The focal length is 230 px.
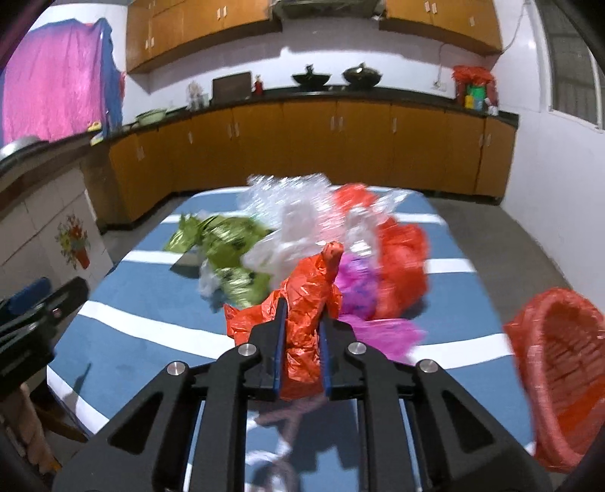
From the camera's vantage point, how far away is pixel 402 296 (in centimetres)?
19.6

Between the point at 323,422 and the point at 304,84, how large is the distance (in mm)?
1909

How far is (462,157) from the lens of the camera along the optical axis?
1.352 metres

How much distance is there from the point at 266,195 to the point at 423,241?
0.222 m

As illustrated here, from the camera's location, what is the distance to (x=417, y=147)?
1.398 metres

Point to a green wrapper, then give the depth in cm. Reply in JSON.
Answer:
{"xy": [227, 242], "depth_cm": 24.2}

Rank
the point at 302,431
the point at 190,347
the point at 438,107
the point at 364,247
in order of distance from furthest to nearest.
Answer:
1. the point at 438,107
2. the point at 364,247
3. the point at 190,347
4. the point at 302,431

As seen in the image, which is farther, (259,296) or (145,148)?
(145,148)

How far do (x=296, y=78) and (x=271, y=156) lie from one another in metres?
0.671

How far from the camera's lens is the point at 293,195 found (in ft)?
1.047

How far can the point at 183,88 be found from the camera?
1.773 meters

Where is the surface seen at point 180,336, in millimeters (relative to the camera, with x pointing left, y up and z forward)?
(122, -91, 200)

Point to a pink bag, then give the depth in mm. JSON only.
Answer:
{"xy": [363, 287], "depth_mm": 184}

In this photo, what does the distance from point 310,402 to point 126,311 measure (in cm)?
24.1

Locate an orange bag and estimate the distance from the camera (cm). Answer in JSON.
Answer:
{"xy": [302, 302], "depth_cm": 9.9}

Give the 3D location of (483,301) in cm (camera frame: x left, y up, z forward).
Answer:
(-21.0, -6.3, 20.5)

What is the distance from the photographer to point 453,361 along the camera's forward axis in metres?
0.157

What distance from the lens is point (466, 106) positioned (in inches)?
53.56

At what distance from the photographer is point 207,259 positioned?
249 mm

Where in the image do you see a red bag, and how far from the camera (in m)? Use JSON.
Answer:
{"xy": [404, 261], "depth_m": 0.201}

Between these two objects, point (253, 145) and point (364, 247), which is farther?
point (253, 145)
